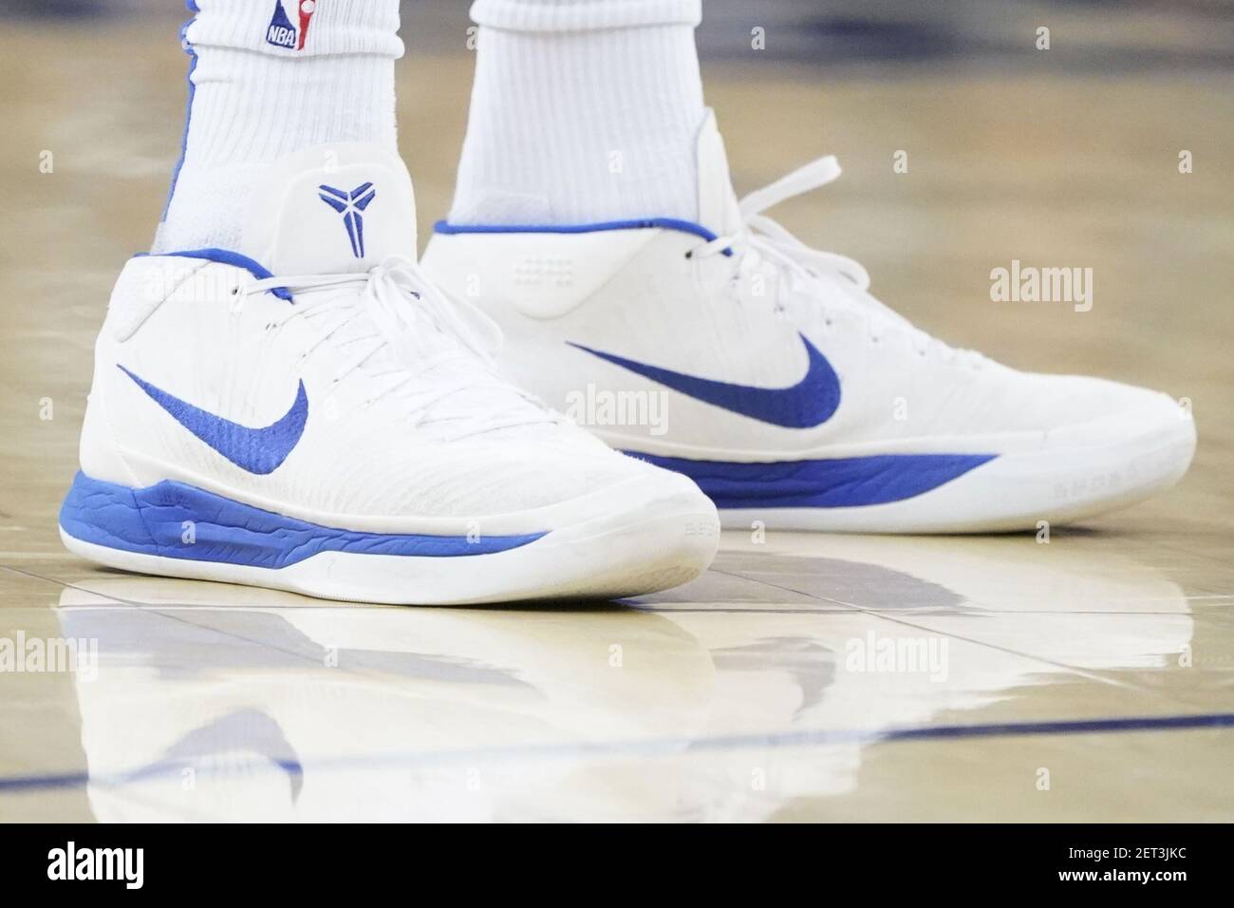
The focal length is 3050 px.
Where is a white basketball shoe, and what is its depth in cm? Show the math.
Position in the image: (794, 377)
Endpoints: (431, 254), (1171, 482)
Apparent span = √((1171 - 431)² + (482 - 254)²) = 774 px
Real span ≈ 35.8 cm
Distance from the camera = focal length · real span / apparent span = 3050 · 35.8 / 774 = 141.1 cm
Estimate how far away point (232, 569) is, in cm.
119.0
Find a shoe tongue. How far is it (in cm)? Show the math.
Position in the image: (331, 212)
Endpoints: (243, 230), (414, 193)
Apparent span = √((414 - 243)² + (230 - 193)²) = 175 px
Real span ≈ 6.9 cm
Distance from the camera = focal length · real span / apparent span = 3050 · 6.9 / 175 = 120.3 cm
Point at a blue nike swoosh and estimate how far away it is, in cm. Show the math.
Position in the image: (751, 399)
Endpoints: (570, 345), (839, 402)
Apparent span = √((839 - 570)² + (402 - 345)²) = 275 px
Real span ≈ 12.7 cm
Distance from the camera = focal length · real span / apparent span = 3050 · 12.7 / 275 = 140.9 cm
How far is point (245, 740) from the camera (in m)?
0.937
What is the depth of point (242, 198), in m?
1.207
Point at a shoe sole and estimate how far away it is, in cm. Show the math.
Position in the image: (386, 558)
Endpoints: (61, 538), (707, 562)
Apparent span = √((707 - 61)² + (562 - 538)²) = 646 px
Real span ≈ 24.4 cm
Distance from the camera = focal length · real span / apparent span = 3050 · 24.4 / 646 = 115.2 cm
